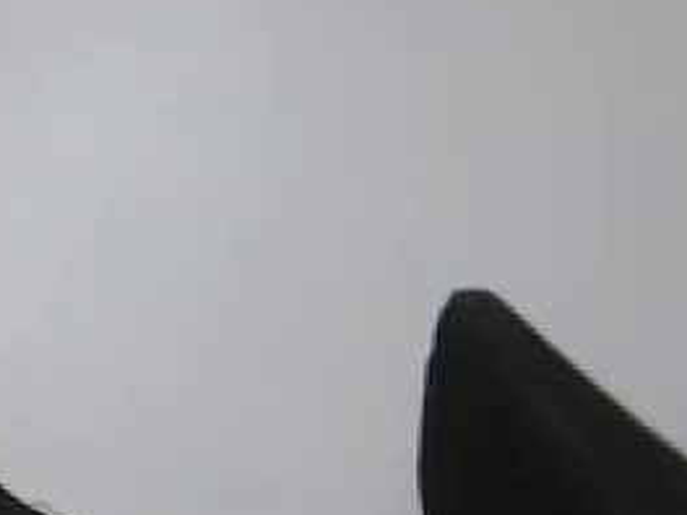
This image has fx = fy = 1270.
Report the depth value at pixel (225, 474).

Depth: 32.3 cm.

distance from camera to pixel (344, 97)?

Around 35.2 cm.

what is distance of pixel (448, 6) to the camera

Pixel (448, 6) sits about 36.2 cm away.

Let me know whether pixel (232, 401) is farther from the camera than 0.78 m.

No

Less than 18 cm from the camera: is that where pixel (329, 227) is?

No

